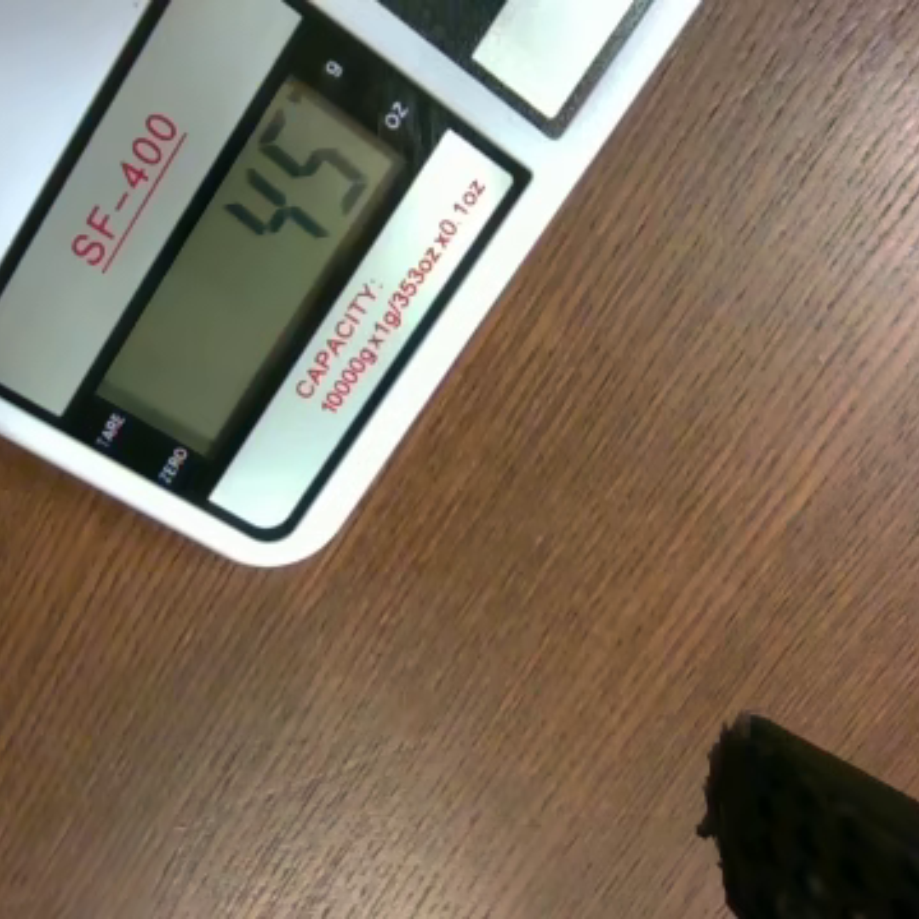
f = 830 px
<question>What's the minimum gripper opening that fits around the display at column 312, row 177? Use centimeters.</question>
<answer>2.0 cm</answer>
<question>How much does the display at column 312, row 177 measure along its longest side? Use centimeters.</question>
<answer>5.1 cm</answer>
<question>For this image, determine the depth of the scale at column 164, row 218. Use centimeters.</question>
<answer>11.5 cm</answer>
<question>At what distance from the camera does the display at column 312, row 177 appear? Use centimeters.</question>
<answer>11.6 cm</answer>
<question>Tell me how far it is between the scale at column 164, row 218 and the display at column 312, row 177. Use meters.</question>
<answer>0.021 m</answer>
